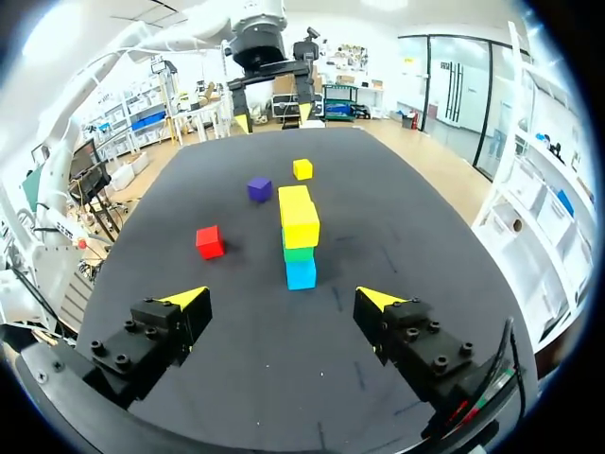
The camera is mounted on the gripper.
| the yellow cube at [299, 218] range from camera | 6.7 in |
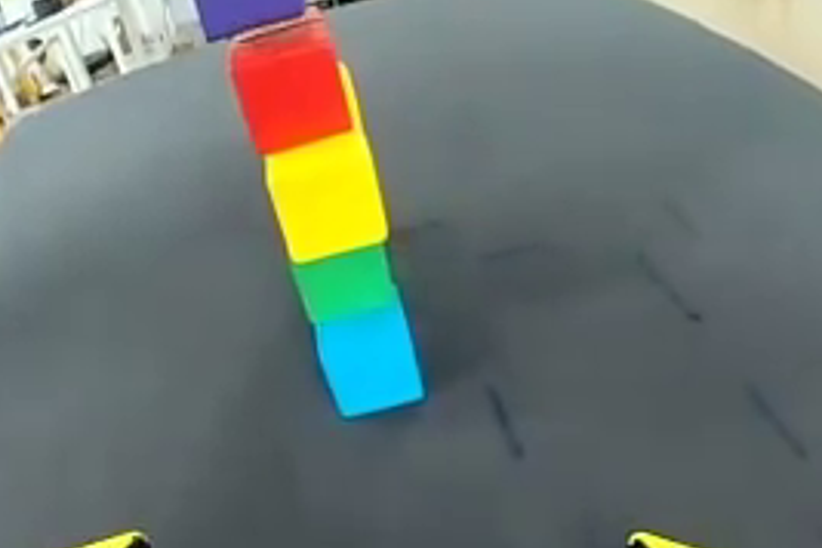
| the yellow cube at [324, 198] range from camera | 7.2 in |
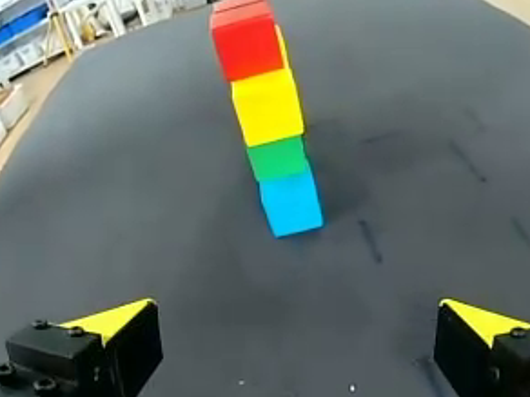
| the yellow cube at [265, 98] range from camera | 7.0 in |
